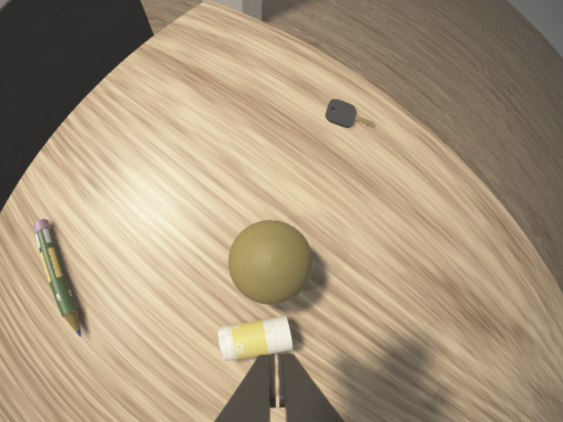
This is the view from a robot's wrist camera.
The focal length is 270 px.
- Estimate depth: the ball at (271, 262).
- The camera is 0.152m from the ball at (271, 262).
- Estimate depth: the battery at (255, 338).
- The camera is 0.170m from the battery at (255, 338).
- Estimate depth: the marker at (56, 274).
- The camera is 0.175m from the marker at (56, 274).
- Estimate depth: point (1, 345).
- The camera is 0.159m from point (1, 345).
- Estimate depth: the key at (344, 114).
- The camera is 0.242m from the key at (344, 114).
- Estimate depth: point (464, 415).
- The camera is 0.184m from point (464, 415).
